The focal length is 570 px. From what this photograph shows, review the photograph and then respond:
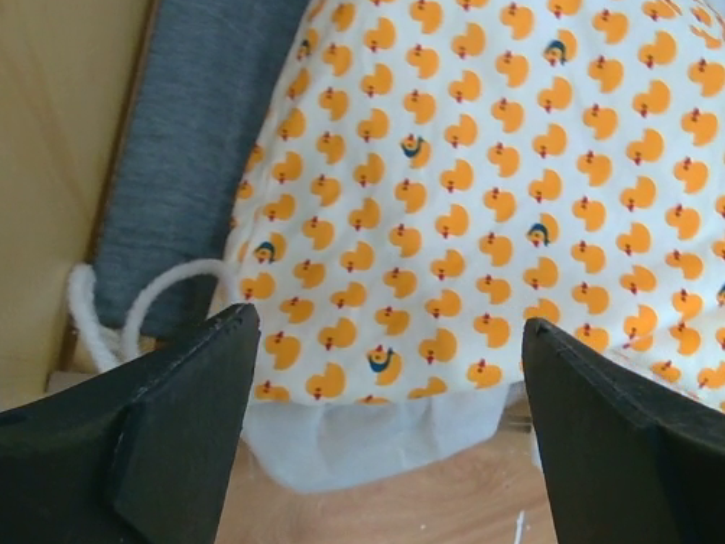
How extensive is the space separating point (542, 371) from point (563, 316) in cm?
13.2

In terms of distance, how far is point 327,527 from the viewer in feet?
1.173

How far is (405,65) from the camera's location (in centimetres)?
26.6

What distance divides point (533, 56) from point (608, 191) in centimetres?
7.3

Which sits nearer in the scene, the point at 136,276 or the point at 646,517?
the point at 646,517

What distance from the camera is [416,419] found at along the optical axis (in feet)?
0.865

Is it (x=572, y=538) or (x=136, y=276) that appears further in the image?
(x=136, y=276)

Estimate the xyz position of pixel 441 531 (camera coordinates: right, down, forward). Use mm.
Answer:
(53, 174, 381)

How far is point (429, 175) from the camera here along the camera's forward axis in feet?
0.866

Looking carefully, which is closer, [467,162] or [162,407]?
[162,407]

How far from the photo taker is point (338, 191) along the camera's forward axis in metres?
0.274

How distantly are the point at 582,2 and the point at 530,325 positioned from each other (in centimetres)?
19.4

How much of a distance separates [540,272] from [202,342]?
0.596ft

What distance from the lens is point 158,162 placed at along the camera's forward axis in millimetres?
288

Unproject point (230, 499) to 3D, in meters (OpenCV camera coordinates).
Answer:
(-0.078, 0.136, 0.343)

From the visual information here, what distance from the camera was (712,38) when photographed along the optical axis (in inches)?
9.71

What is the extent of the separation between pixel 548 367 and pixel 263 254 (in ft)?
0.587

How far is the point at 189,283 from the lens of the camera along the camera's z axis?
11.05 inches

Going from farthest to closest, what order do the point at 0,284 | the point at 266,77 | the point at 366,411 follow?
the point at 266,77, the point at 366,411, the point at 0,284

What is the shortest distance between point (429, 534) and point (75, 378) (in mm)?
251

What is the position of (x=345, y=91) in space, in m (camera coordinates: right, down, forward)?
(-0.008, -0.088, 0.273)

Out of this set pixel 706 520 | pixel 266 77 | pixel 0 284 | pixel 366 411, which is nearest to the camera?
pixel 706 520

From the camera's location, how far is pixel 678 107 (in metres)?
0.246
